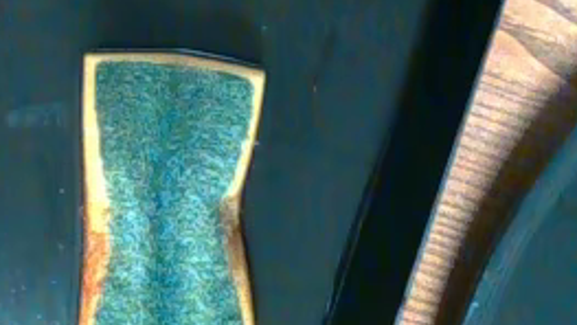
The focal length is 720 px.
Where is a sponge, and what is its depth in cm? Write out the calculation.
Pixel: (172, 205)
Edge pixels: (83, 203), (239, 209)
Apparent size = √((239 - 83)² + (209 - 203)²) = 156 px
Physical size ≈ 4.9 cm
Distance from the camera = focal length · physical size / apparent size = 720 · 4.9 / 156 = 22.6 cm
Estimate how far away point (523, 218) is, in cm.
23.6
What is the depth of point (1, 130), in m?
0.23
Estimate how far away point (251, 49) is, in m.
0.23
